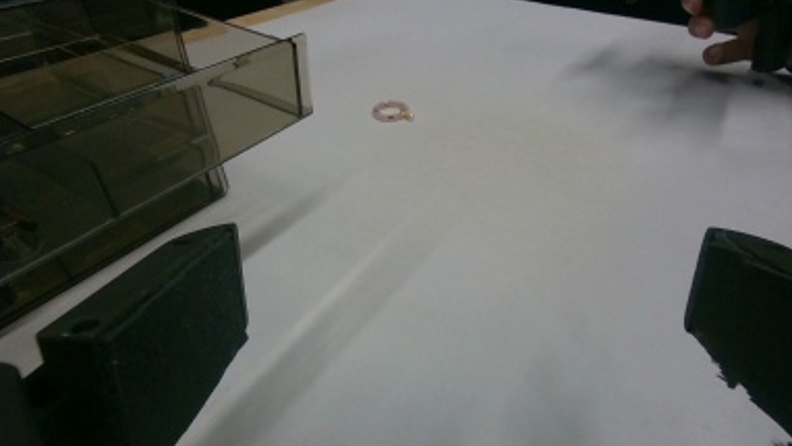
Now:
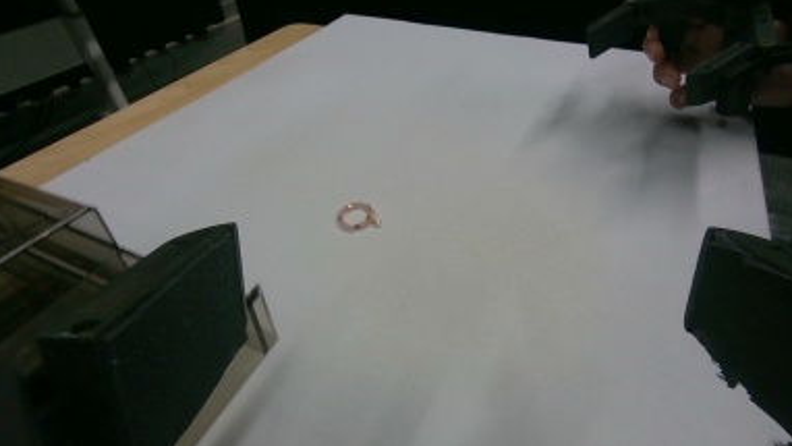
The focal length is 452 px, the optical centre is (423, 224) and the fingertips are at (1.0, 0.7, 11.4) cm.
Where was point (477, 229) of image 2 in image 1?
[504, 131]
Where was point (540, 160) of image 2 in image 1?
[570, 91]
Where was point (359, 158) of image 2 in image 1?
[399, 73]
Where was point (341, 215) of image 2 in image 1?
[377, 109]
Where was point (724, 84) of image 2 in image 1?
[756, 6]
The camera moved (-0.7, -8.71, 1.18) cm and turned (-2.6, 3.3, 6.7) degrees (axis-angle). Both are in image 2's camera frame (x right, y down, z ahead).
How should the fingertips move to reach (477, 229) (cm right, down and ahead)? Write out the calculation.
Match in image 1: (504, 131)
Lens distortion: small
With the camera's turn undone = (504, 131) rotated by (2.6, -3.3, -6.7) degrees = (466, 103)
Disparity in y = 103 - 229 = -126 px
Pixels from centre = 103 - 224 = -121 px
Depth = (focal length * move down - pixels from centre * move ahead) / disparity = (452 * (-8.71) - (-121) * 1.18) / (-126) = (-3936.92 - (-142.78)) / (-126) = -3794.14 / (-126) = 30.1 cm
Right of the camera = (x - centre x) * depth / focal length = (477 - 423) * 30.1 / 452 = 3.6 cm
Down from the camera = (y - centre y) * depth / focal length = (229 - 224) * 30.1 / 452 = 0.3 cm
Offset = (right, down, depth) - fingertips = (3.6, 0.3, 30.1) - (1.0, 0.7, 11.4) = (2.6, -0.4, 18.7) cm
Between the fingers? no
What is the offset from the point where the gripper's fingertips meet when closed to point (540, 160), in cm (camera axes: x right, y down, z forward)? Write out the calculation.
Match in image 1: (570, 91)
Lens distortion: small
With the camera's turn undone = (570, 91) rotated by (2.6, -3.3, -6.7) degrees = (526, 56)
Disparity in y = 56 - 160 = -104 px
Pixels from centre = 56 - 224 = -168 px
Depth = (focal length * move down - pixels from centre * move ahead) / disparity = (452 * (-8.71) - (-168) * 1.18) / (-104) = (-3936.92 - (-198.24)) / (-104) = -3738.68 / (-104) = 35.9 cm
Right of the camera = (x - centre x) * depth / focal length = (540 - 423) * 35.9 / 452 = 9.3 cm
Down from the camera = (y - centre y) * depth / focal length = (160 - 224) * 35.9 / 452 = -5.1 cm
Offset = (right, down, depth) - fingertips = (9.3, -5.1, 35.9) - (1.0, 0.7, 11.4) = (8.3, -5.8, 24.5) cm
Between the fingers? no
